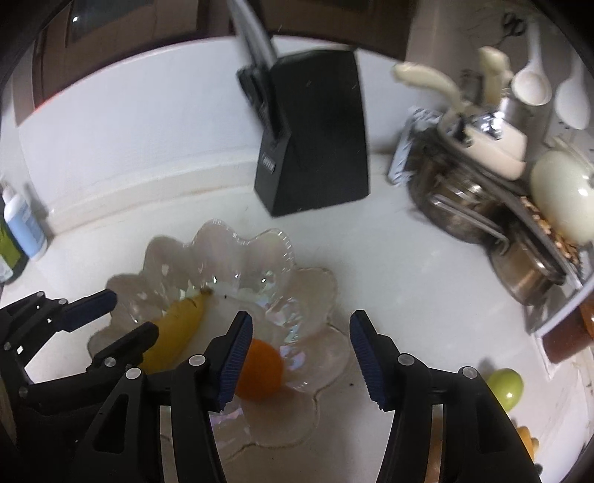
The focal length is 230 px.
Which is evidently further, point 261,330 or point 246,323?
point 261,330

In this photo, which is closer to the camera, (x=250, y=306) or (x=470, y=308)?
(x=250, y=306)

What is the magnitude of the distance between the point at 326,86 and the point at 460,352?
32.8 centimetres

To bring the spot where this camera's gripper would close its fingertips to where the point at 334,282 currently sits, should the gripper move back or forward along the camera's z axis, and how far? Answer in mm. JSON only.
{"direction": "forward", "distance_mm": 39}

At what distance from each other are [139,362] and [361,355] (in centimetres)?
12.6

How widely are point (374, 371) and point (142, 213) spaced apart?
1.257 feet

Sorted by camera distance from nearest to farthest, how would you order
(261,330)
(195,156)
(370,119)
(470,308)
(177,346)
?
1. (177,346)
2. (261,330)
3. (470,308)
4. (195,156)
5. (370,119)

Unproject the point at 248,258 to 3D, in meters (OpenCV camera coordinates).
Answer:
(-0.048, 0.002, 0.205)

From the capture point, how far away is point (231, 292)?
0.698 feet

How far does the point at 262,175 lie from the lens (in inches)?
12.11

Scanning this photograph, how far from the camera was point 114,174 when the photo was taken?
265 mm

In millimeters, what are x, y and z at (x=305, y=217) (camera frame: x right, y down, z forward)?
(7, -55, 323)

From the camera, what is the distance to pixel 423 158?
332 millimetres

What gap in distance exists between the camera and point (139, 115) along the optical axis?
221 mm

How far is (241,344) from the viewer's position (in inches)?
3.82

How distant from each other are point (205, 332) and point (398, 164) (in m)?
0.407

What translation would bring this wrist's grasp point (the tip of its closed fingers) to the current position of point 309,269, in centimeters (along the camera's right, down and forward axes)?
(0.6, -2.5, 5.4)

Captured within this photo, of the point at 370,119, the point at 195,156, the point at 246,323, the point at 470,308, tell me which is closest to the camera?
the point at 246,323

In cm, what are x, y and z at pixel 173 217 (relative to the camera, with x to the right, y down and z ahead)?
(-18.9, -5.7, 30.2)

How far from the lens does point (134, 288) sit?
0.538ft

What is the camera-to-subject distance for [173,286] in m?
0.188

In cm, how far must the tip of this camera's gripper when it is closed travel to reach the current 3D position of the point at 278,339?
6.3

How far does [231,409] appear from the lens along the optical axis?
5.48 inches

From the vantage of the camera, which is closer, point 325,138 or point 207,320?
point 207,320

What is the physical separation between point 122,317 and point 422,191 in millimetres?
449

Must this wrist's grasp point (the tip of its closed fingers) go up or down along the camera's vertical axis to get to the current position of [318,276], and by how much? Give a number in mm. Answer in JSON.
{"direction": "up", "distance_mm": 20}

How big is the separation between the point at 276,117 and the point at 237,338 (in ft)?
0.741
